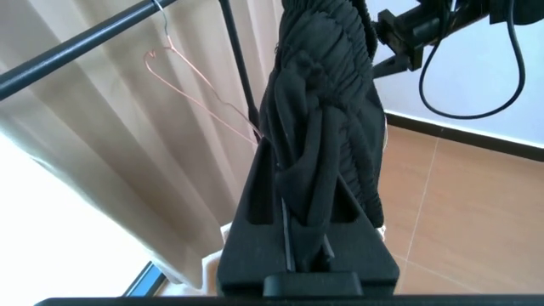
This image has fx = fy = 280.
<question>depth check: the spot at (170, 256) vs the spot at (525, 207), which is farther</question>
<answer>spot at (525, 207)</answer>
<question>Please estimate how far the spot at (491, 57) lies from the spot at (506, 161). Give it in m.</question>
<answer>0.59</answer>
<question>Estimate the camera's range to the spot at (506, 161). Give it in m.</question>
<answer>1.46</answer>
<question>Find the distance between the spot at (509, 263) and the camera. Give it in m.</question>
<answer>1.14</answer>
